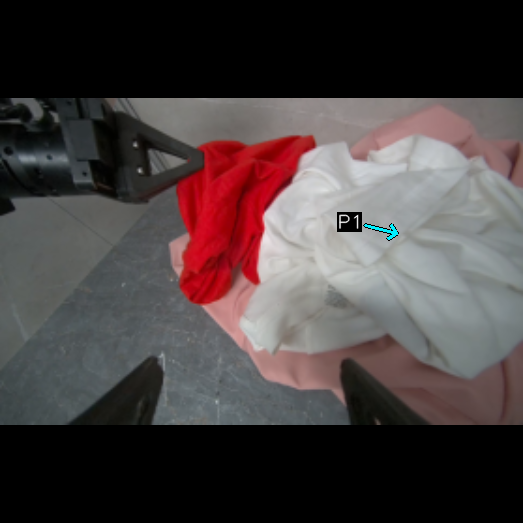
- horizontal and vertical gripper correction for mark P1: 119 millimeters to the right; 40 millimeters up
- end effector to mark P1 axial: 78 millimeters
